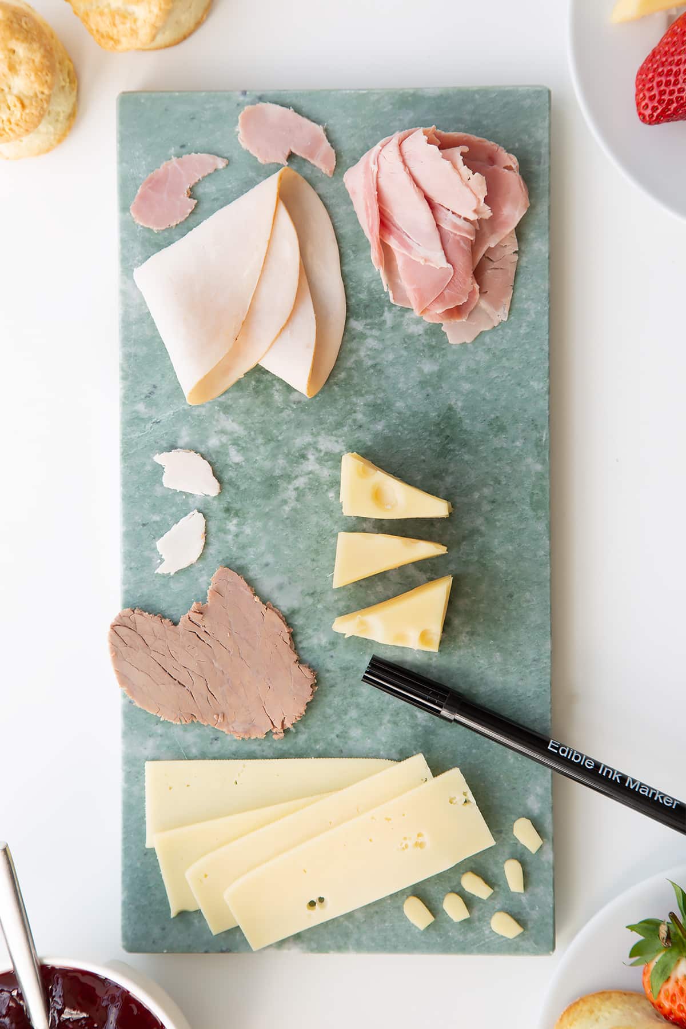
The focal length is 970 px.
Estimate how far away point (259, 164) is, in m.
0.343
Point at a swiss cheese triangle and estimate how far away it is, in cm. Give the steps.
Pixel: (403, 617)
Edge pixels: (334, 631), (446, 606)
Apparent span = sqrt((446 - 334)**2 + (631 - 606)**2) = 115 px
Physical span ~ 4.0 cm
Depth = focal length * physical span / apparent span = 970 * 4.0 / 115 = 33.7 cm
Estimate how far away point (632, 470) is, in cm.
35.1
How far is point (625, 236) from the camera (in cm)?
34.8
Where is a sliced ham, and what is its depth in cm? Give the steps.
Pixel: (442, 224)
Edge pixels: (407, 130), (479, 331)
Apparent span = sqrt((479 - 407)**2 + (331 - 130)**2) = 214 px
Physical span ~ 7.3 cm
Depth = focal length * physical span / apparent span = 970 * 7.3 / 214 = 33.1 cm
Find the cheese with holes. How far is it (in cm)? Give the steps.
Pixel: (360, 861)
Edge pixels: (236, 919), (477, 808)
Apparent span = sqrt((477 - 236)**2 + (919 - 808)**2) = 265 px
Physical span ~ 9.3 cm
Depth = focal length * physical span / apparent span = 970 * 9.3 / 265 = 34.0 cm
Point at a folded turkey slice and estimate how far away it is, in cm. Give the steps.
Pixel: (224, 291)
Edge pixels: (183, 390), (278, 172)
Apparent span = sqrt((278 - 183)**2 + (390 - 172)**2) = 238 px
Physical span ~ 8.3 cm
Depth = focal length * physical span / apparent span = 970 * 8.3 / 238 = 33.8 cm
